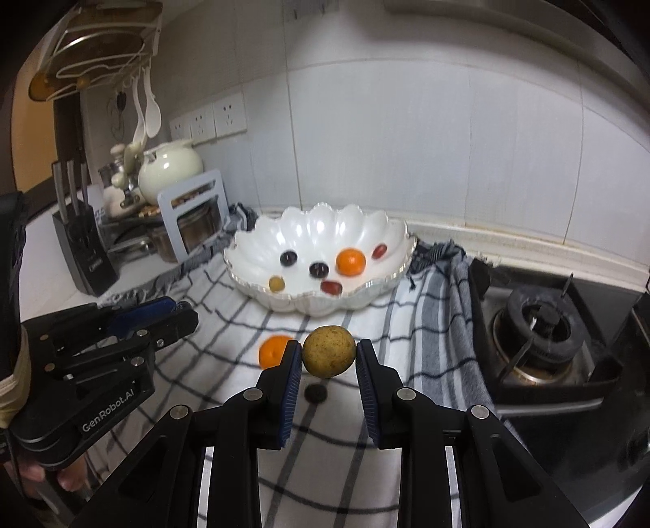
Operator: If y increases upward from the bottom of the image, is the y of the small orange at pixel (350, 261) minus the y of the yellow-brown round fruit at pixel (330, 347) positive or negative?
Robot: Positive.
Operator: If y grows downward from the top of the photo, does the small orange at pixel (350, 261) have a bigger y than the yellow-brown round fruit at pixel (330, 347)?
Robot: No.
